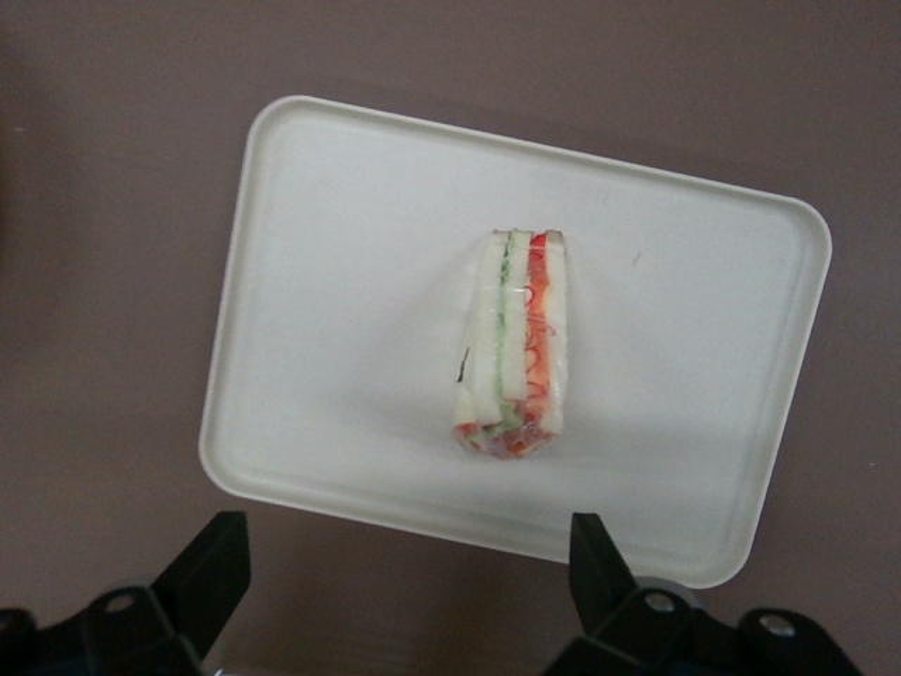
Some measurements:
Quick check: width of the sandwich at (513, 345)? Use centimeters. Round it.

6

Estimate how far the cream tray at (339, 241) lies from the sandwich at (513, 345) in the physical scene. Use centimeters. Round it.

14

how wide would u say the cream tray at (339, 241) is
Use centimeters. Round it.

27

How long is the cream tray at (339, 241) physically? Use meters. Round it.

0.38

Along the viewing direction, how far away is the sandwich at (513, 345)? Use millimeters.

307

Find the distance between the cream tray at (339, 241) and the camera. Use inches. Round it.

14

